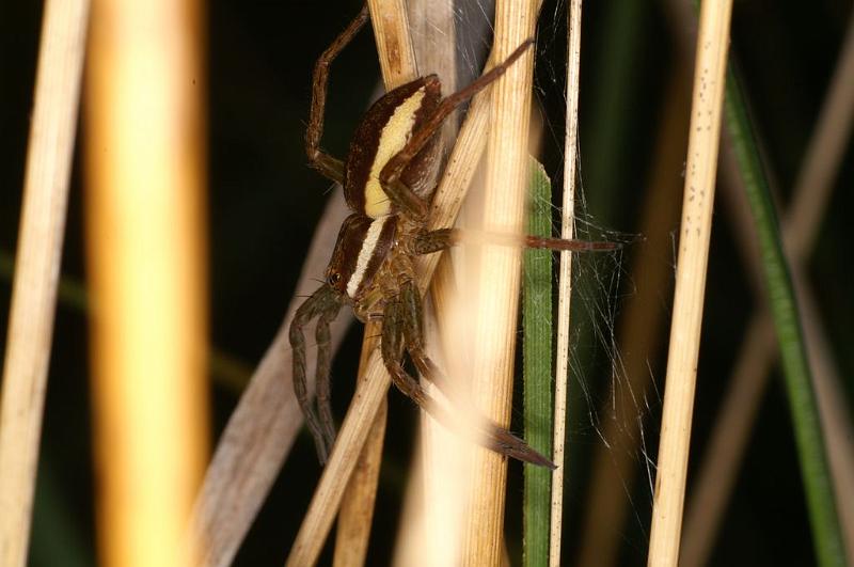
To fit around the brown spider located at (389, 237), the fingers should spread 2 cm.
